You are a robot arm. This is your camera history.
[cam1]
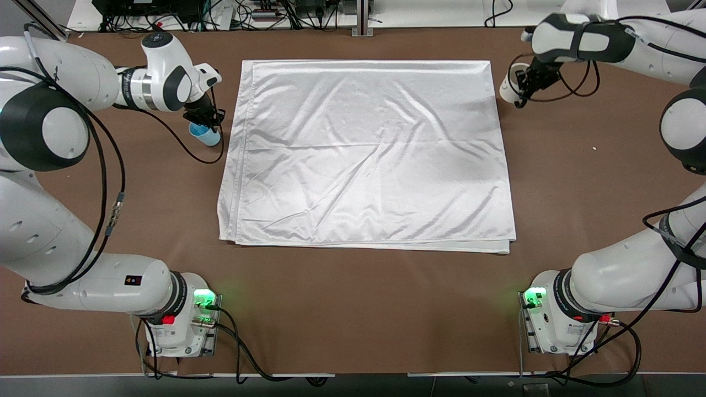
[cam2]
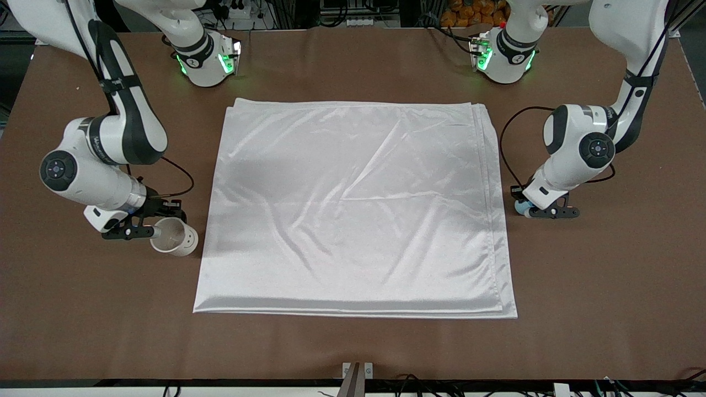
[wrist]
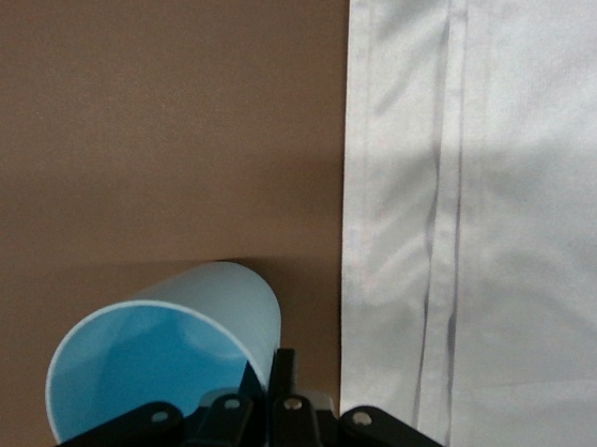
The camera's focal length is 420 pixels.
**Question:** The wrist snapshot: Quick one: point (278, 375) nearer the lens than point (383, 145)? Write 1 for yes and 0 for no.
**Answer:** 1

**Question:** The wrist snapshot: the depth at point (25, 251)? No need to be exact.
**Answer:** 211 millimeters

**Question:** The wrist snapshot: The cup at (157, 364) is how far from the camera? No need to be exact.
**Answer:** 198 millimeters

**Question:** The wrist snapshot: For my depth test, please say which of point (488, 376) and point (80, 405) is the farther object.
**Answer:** Point (488, 376)

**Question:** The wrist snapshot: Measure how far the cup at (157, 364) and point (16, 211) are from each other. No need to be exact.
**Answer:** 106 millimeters

